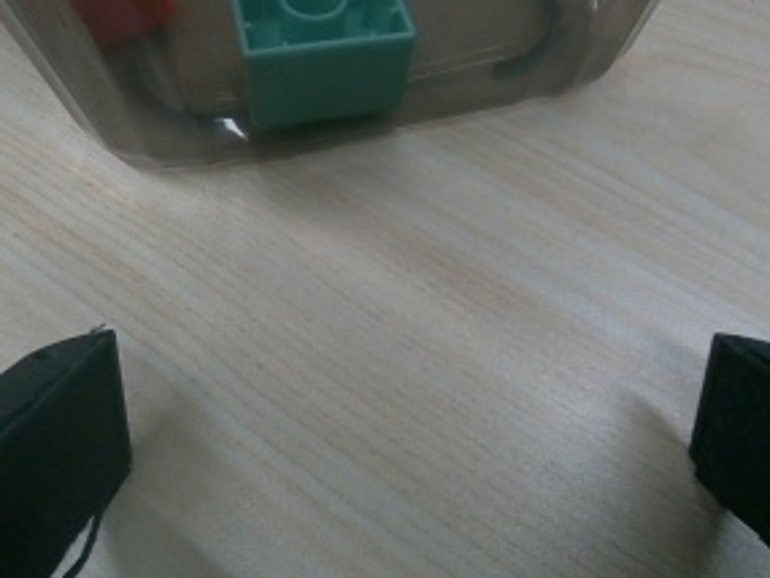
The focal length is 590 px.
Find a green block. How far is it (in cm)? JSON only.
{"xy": [325, 36], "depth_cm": 10.8}
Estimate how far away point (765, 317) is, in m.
0.108
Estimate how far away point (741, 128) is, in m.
0.129
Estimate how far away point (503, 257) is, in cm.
11.4
